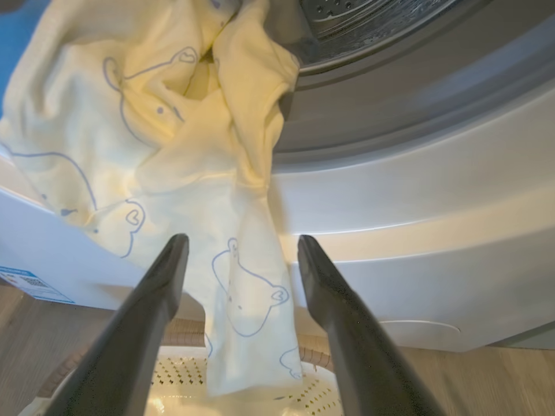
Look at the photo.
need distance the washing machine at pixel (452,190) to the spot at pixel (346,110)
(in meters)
0.084
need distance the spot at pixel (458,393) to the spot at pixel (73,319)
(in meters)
0.542
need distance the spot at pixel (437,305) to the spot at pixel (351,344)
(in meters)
0.251
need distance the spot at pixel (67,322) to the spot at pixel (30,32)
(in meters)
0.410
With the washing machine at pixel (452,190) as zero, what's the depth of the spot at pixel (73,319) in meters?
0.199
